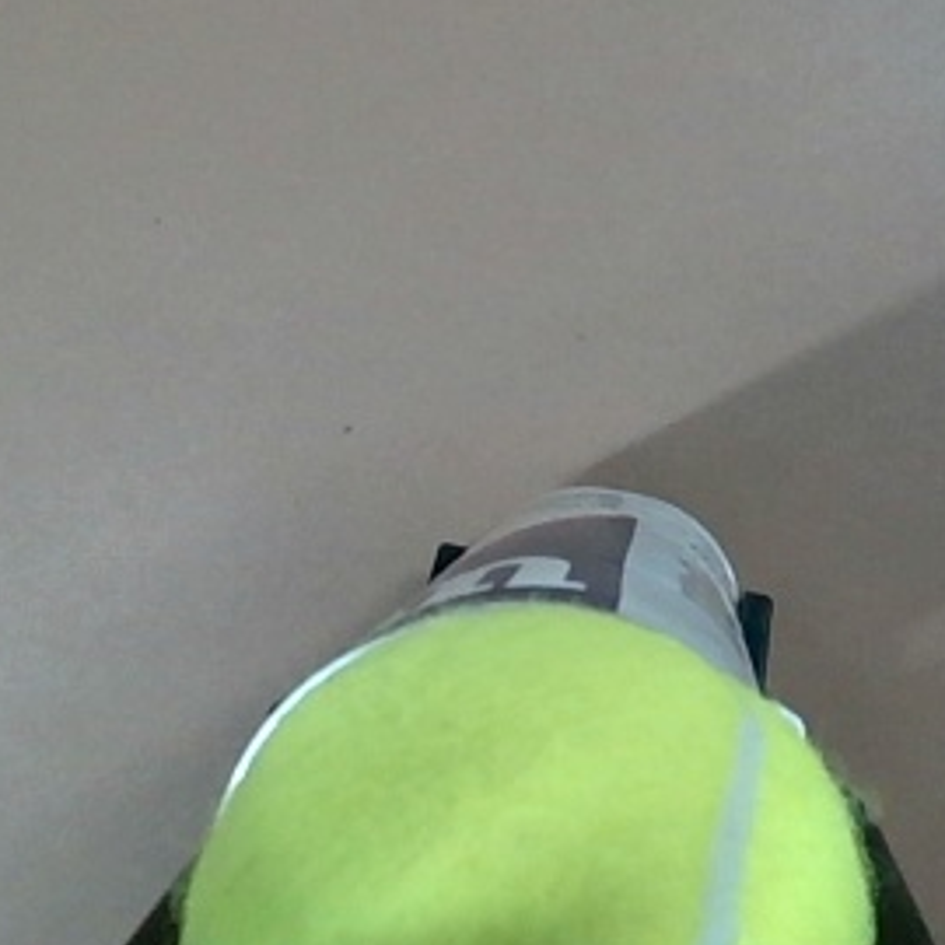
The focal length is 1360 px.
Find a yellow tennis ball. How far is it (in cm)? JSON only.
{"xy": [530, 911], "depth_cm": 10.4}
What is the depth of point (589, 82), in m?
0.364
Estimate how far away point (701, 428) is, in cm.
37.0
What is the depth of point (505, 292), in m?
0.371
